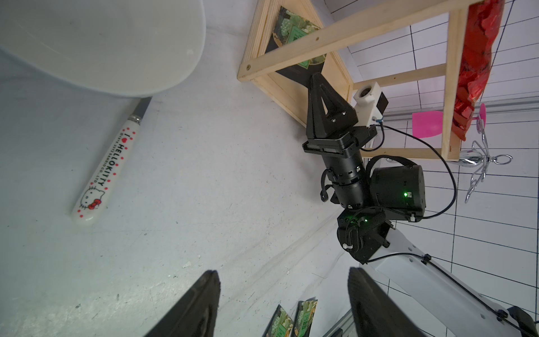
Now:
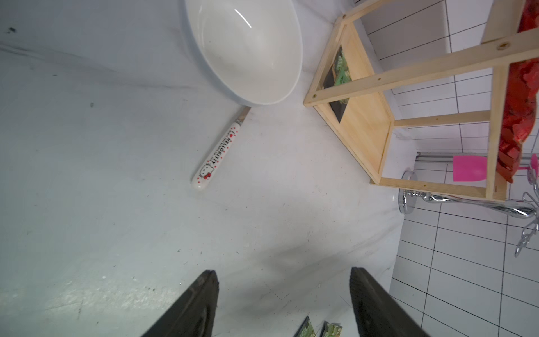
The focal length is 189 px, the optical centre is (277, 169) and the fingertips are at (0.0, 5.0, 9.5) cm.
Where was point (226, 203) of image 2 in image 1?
[143, 226]
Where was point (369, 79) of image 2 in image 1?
[305, 40]
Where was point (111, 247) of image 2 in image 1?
out of view
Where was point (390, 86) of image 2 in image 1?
[332, 47]
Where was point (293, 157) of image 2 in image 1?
[234, 147]
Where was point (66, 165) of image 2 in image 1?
out of view
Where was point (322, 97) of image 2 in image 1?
[257, 68]
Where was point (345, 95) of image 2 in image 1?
[282, 63]
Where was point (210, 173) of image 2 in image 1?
[99, 198]
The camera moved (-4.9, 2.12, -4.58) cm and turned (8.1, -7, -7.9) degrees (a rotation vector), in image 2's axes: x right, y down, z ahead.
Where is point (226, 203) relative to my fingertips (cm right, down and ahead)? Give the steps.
In image 1: (143, 226)
Lens distortion: small
Without the rotation = (143, 226) rotated by (-8.1, 7, 7.9) degrees = (162, 234)
Disparity in x = 162 - 226 = -64 px
Pixels from centre = 162 - 277 = -115 px
Depth = (focal length · move right - pixels from centre · move ahead) / disparity = (189 · (-4.9) - (-115) · (-4.58)) / (-64) = (-926.1 - 526.7) / (-64) = -1452.8 / (-64) = 22.7 cm
Right of the camera ≈ -6.1 cm
Down from the camera ≈ 3.9 cm
From the fingertips = (right, down, depth) - fingertips = (-6.1, 3.9, 22.7) - (0.0, 5.0, 9.5) = (-6.1, -1.1, 13.2) cm
Between the fingers? no
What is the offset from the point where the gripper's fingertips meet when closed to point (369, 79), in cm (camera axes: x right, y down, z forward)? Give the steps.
In image 1: (305, 40)
Lens distortion: small
Without the rotation = (305, 40) rotated by (-8.1, 7, 7.9) degrees = (341, 79)
Disparity in x = 341 - 369 = -28 px
Pixels from centre = 341 - 277 = 64 px
Depth = (focal length · move right - pixels from centre · move ahead) / disparity = (189 · (-4.9) - 64 · (-4.58)) / (-28) = (-926.1 - (-293.12)) / (-28) = -632.98 / (-28) = 22.6 cm
Right of the camera ≈ 10.8 cm
Down from the camera ≈ -10.1 cm
From the fingertips = (right, down, depth) - fingertips = (10.8, -10.1, 22.6) - (0.0, 5.0, 9.5) = (10.8, -15.1, 13.1) cm
Between the fingers? no
